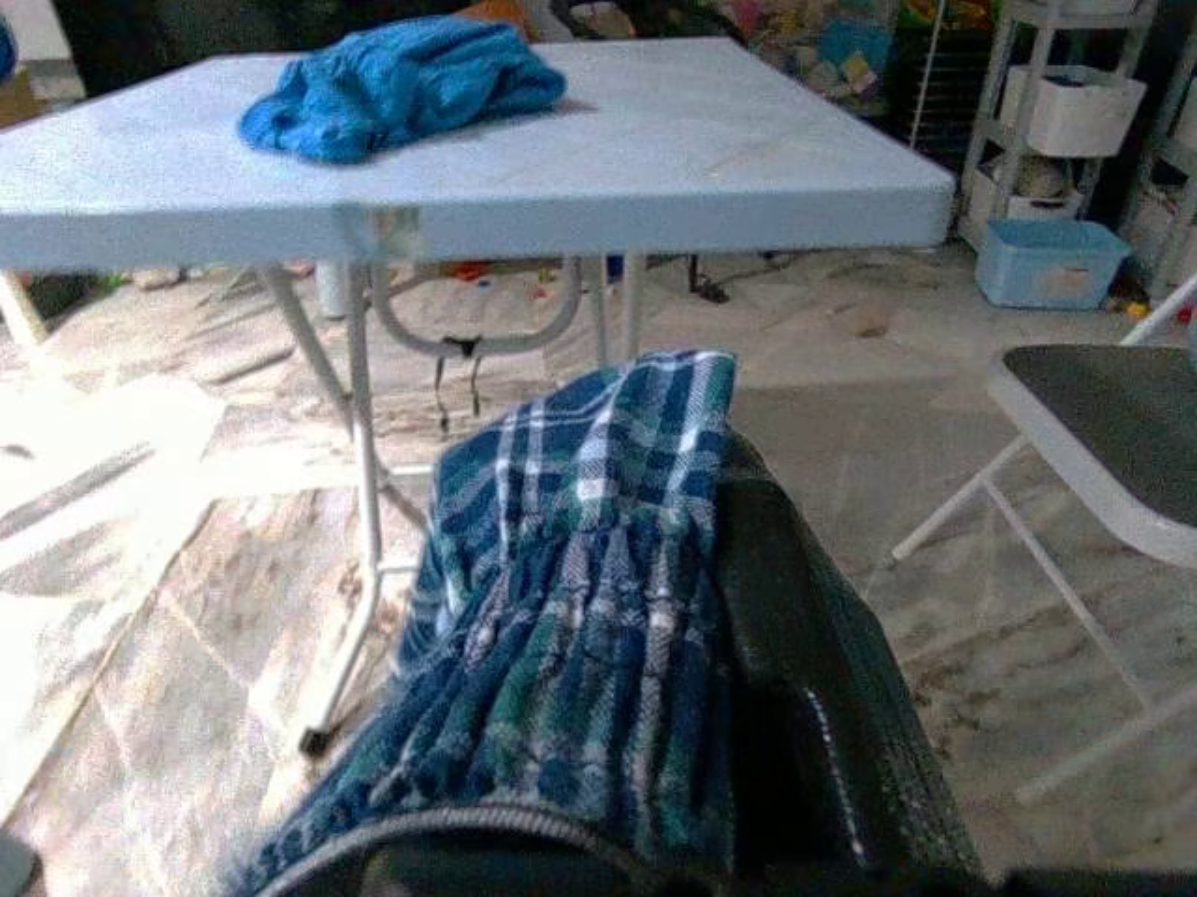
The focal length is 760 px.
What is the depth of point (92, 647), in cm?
112.5
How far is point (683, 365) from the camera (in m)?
0.099
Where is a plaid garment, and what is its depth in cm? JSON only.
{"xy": [563, 671], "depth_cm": 6.2}
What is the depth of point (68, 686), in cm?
107.1
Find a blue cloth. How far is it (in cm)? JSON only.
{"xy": [401, 83], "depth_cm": 59.3}
